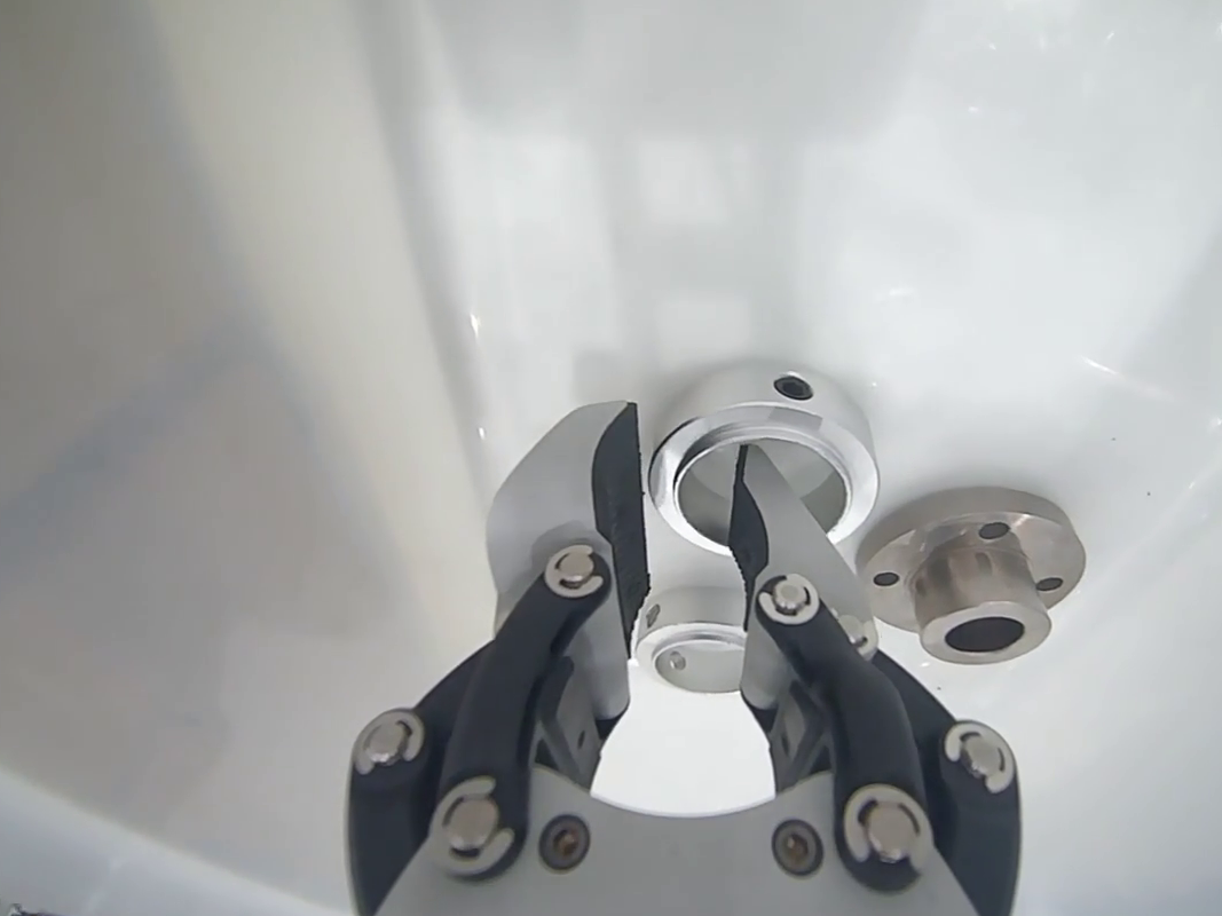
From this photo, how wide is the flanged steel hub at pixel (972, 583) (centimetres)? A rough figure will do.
4 centimetres
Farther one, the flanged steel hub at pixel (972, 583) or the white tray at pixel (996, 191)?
The flanged steel hub
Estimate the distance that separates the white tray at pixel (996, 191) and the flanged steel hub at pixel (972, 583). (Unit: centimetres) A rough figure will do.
8 centimetres
